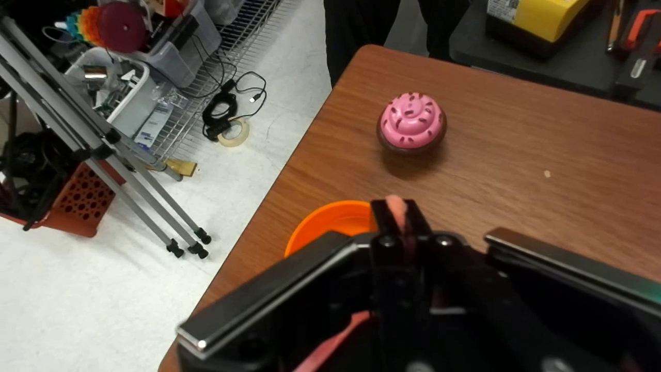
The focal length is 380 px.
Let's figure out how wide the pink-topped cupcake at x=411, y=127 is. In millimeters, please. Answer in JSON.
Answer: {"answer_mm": 47}
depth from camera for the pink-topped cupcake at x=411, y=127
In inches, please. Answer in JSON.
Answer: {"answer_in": 10.3}
